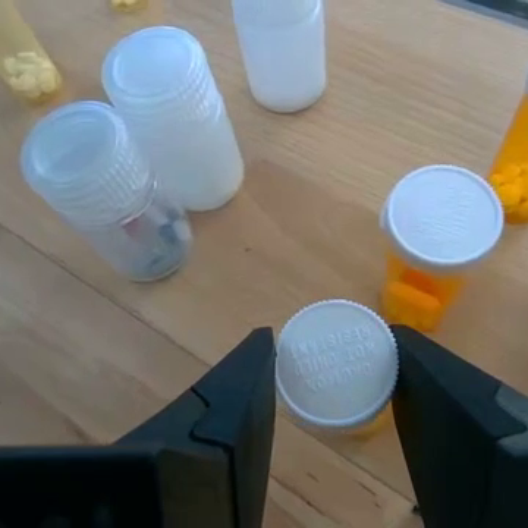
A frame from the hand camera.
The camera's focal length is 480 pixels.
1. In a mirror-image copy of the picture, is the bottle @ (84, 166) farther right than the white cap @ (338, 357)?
yes
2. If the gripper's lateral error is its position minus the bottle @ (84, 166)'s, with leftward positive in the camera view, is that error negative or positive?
negative
